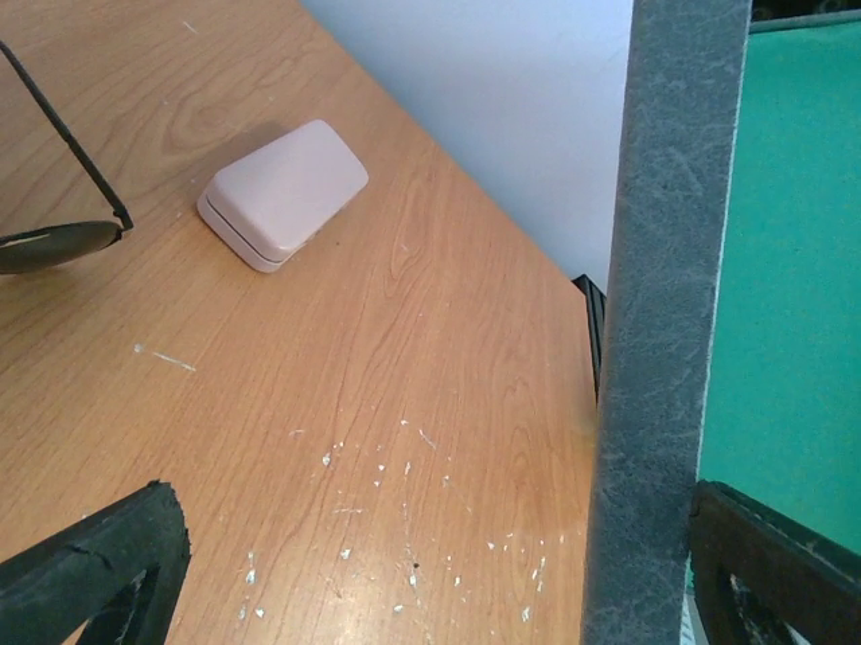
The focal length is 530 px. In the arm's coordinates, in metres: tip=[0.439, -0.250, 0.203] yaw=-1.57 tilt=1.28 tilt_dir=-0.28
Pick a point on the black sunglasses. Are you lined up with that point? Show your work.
Black sunglasses: pixel (54, 242)
Spot straight below the gripper: below the image
Gap right in the image ≈ -0.089 m
Gap up in the image ≈ 0.139 m
Image right, in the arm's axes = (cos(yaw), sin(yaw)) = (cos(-1.57), sin(-1.57)) = (0.001, -1.000)
Image up, in the arm's axes = (-sin(yaw), cos(yaw)) = (1.000, 0.001)
Move = gap right × image right + gap up × image up = -0.089 × (0.001, -1.000) + 0.139 × (1.000, 0.001) = (0.139, 0.089) m
Target = tip + move = (0.439, -0.250) + (0.139, 0.089) = (0.578, -0.161) m
Distance to move = √(0.139² + 0.089²) = 0.165 m
Lined up (within 0.02 m)? 0.165 ≥ 0.02, so no
